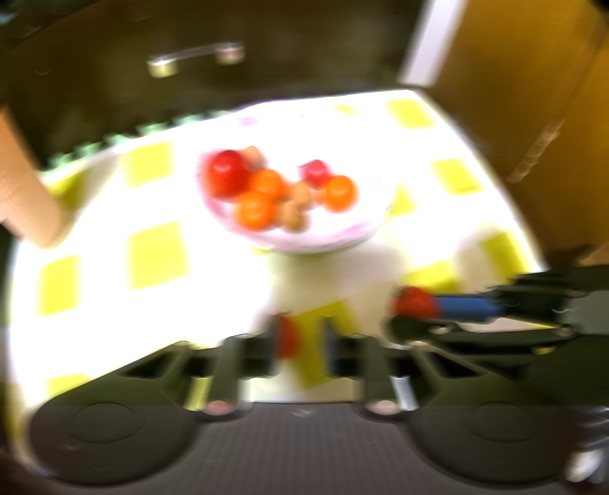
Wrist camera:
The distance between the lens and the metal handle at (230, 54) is 8.8 inches.
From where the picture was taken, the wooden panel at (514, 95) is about 18.7 inches away.
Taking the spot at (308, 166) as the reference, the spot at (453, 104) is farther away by 18.1 inches.
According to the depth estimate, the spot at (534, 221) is 20.9 inches from the camera.
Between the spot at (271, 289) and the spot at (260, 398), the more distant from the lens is the spot at (271, 289).
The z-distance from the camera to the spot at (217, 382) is 2.8 inches.
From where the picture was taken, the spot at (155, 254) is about 8.5 inches away.
